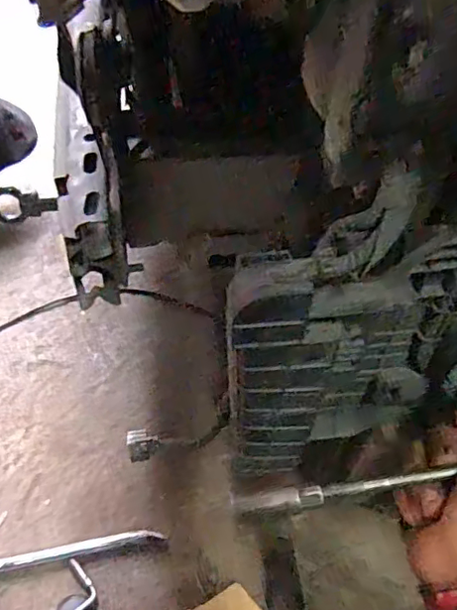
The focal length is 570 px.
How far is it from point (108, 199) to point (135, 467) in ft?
1.552

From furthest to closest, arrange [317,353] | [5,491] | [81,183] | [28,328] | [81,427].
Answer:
[28,328]
[81,427]
[5,491]
[81,183]
[317,353]

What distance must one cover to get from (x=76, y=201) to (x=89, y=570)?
517 millimetres

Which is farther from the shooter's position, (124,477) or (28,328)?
(28,328)

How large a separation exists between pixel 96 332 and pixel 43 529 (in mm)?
404

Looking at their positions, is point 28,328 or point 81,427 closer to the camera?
point 81,427

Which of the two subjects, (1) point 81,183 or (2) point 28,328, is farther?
(2) point 28,328

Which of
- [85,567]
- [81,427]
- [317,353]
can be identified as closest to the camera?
[317,353]

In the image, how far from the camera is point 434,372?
361mm

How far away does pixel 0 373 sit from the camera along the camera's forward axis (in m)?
0.985

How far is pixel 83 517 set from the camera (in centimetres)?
80.8

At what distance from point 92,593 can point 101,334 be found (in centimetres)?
48.9

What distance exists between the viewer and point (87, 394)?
969 millimetres

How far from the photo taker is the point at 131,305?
3.776 ft

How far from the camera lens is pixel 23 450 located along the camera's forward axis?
2.910ft

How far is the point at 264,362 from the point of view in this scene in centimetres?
29.1

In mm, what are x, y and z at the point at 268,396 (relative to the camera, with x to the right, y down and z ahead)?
(21, 50, 309)

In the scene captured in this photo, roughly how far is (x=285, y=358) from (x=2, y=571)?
667 mm

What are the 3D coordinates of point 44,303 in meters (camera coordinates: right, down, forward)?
(-0.378, -0.003, 1.142)

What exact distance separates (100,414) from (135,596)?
0.312 metres

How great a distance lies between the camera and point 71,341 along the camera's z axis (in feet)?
3.477

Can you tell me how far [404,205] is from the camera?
274 mm

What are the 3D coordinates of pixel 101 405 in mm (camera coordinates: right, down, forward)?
(-220, 174, 956)
